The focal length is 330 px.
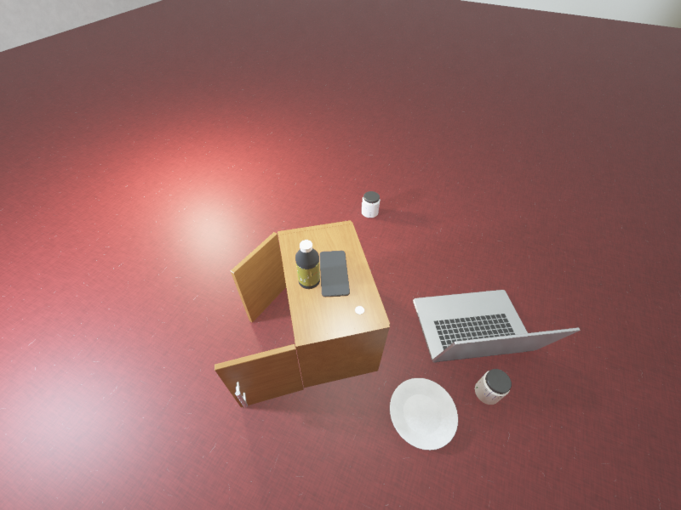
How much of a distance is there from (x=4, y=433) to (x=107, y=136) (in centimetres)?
160.9

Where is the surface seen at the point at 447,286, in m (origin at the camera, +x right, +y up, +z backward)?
(0.410, -0.123, -1.282)

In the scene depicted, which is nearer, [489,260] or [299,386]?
[299,386]

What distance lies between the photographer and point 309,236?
1044 millimetres

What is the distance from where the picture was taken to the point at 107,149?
1851mm

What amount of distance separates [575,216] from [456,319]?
2.896ft

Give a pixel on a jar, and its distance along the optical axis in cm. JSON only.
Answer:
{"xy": [493, 386], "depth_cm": 93.6}

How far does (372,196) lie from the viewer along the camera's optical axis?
1.468 m

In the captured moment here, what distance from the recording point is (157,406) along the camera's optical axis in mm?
985

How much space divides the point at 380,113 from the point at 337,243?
146.7 cm

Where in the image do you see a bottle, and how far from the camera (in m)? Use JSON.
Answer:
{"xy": [307, 265], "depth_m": 0.837}

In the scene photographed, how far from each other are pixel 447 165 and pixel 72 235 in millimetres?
1805

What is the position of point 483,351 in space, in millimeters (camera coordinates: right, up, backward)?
(435, -295, -1020)

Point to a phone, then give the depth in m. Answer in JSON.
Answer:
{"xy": [334, 274], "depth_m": 0.940}

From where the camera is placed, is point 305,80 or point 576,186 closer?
point 576,186

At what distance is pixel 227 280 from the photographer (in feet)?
4.220

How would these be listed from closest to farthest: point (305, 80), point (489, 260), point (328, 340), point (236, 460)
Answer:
point (328, 340) → point (236, 460) → point (489, 260) → point (305, 80)

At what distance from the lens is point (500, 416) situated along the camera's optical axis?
3.226 feet

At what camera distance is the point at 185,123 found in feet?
6.704

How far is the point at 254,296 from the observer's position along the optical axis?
1102 millimetres
